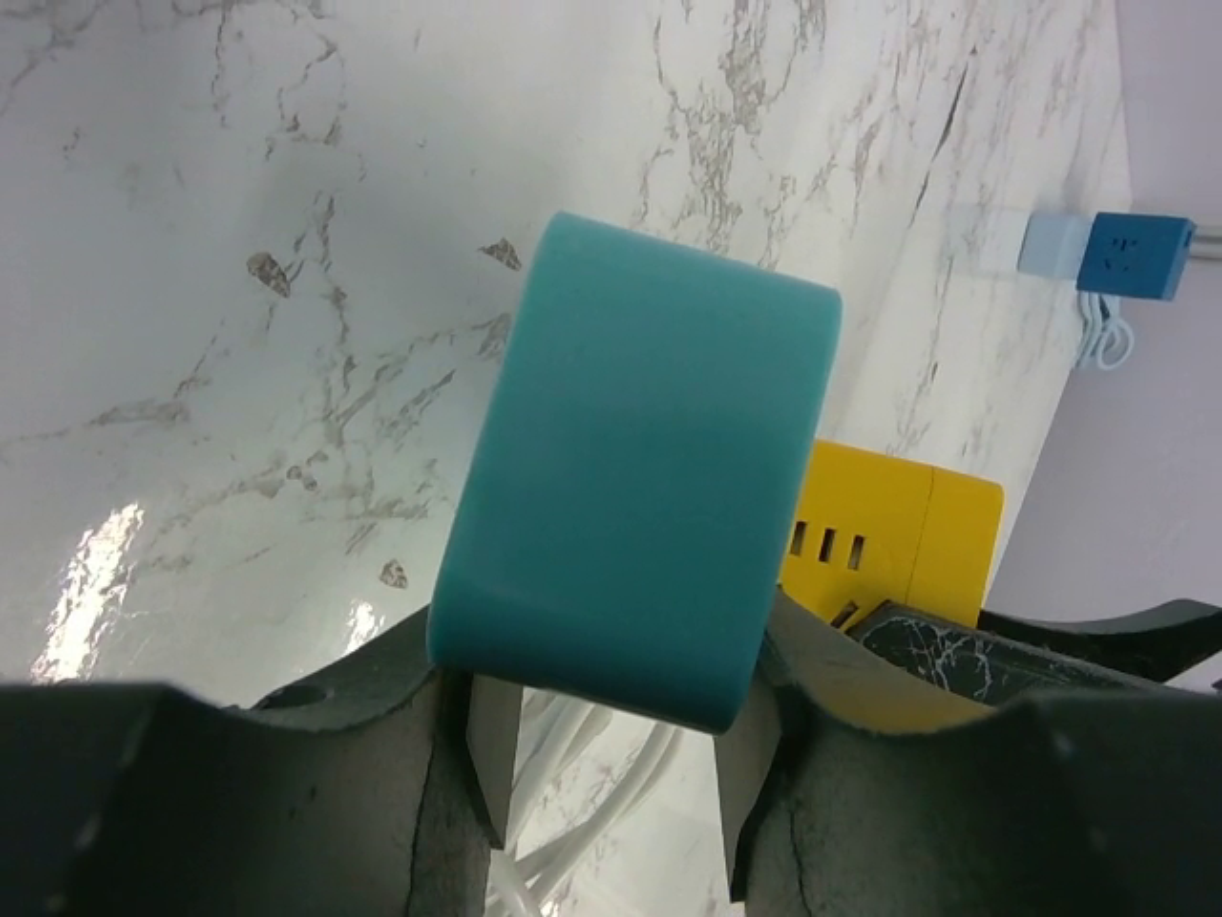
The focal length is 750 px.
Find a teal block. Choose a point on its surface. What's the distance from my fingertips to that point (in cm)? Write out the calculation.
Where the fingertips would meet: at (613, 555), depth ≈ 14.9 cm
Teal block: at (617, 545), depth ≈ 8.3 cm
Forward = object depth − fingertip depth = 8.3 − 14.9 = -6.6 cm
Right of the fingertips ≈ 0.1 cm
Down from the fingertips ≈ -0.9 cm
Total distance = √(forward² + right² + down²) = √((-6.6)² + 0.1² + (-0.9)²) = 6.7 cm
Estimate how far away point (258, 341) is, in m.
0.159
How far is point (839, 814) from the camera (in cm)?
5.6
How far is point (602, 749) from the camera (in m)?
0.308
